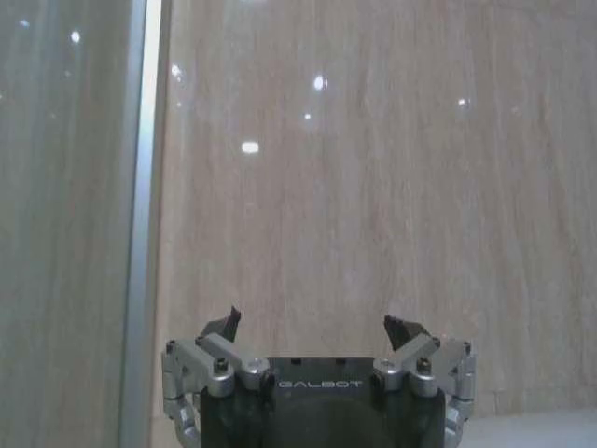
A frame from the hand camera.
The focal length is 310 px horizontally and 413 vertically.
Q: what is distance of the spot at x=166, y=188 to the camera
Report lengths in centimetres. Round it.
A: 48 cm
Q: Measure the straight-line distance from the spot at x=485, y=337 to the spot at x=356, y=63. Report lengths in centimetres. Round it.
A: 44 cm
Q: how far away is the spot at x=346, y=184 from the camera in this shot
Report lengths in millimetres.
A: 525 mm
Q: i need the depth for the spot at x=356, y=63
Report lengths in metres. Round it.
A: 0.58 m
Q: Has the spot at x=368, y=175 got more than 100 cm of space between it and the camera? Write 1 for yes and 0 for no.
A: 0
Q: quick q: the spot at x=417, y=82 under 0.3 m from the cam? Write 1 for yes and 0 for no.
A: 0
